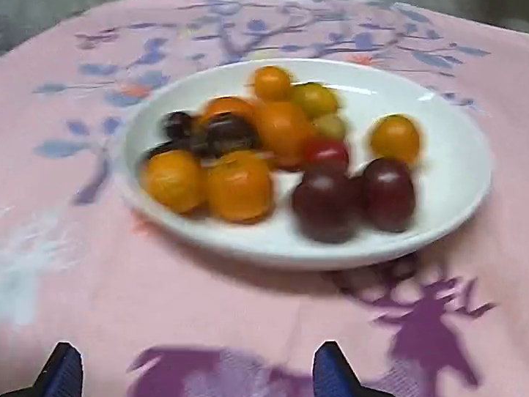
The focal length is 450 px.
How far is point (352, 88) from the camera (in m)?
0.363
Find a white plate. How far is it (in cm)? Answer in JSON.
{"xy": [454, 168], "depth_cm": 26.7}
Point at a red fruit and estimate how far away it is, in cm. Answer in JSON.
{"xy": [312, 145], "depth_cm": 28.0}
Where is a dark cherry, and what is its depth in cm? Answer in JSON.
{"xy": [178, 125], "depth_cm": 31.6}
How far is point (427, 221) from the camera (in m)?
0.242
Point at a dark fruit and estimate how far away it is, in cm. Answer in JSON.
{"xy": [385, 182], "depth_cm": 23.2}
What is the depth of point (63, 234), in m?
0.286
